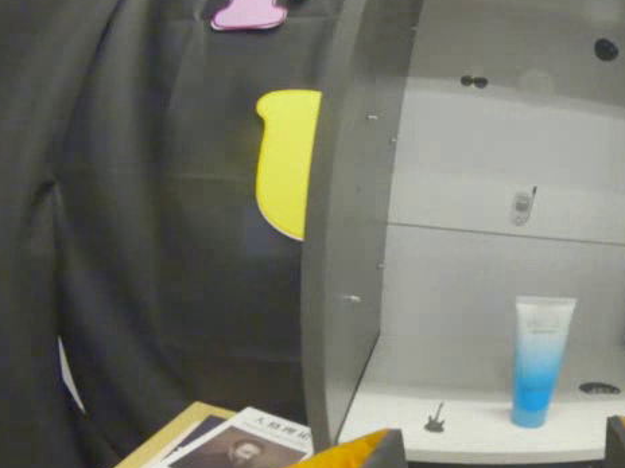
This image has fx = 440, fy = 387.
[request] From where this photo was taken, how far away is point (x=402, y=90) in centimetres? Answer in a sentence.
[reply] From the viewpoint of this photo, point (x=402, y=90) is 53.8 cm away.
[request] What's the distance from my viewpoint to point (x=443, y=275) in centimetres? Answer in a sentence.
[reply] The depth of point (x=443, y=275) is 58.2 cm.
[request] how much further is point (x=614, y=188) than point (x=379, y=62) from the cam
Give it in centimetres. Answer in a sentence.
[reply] Seen from the camera, point (x=614, y=188) lies further off than point (x=379, y=62) by about 14.7 cm.
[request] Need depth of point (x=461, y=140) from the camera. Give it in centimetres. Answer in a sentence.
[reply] Point (x=461, y=140) appears at a camera distance of 56.1 cm.
